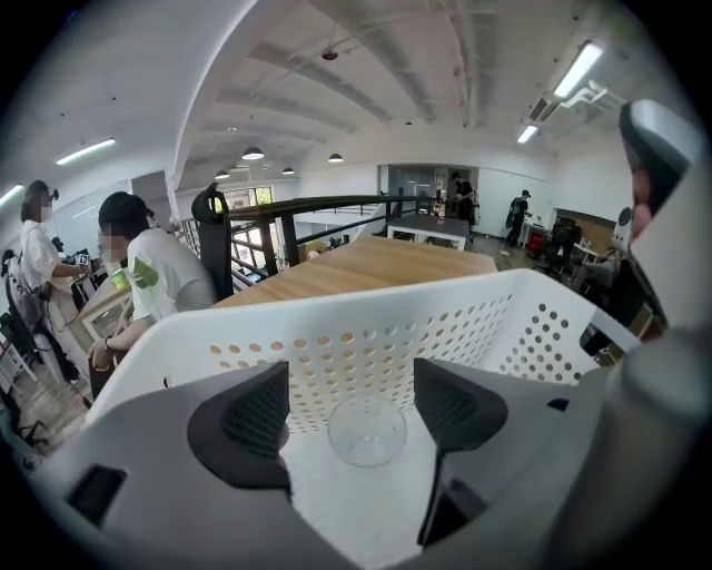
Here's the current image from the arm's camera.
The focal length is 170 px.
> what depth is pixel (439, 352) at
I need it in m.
0.151
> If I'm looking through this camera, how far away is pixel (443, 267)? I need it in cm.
68.6
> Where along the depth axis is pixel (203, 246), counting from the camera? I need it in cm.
74.5
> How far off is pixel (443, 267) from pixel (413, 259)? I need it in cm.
14.3
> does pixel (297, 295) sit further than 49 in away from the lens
Nope
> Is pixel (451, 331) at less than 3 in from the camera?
Nope
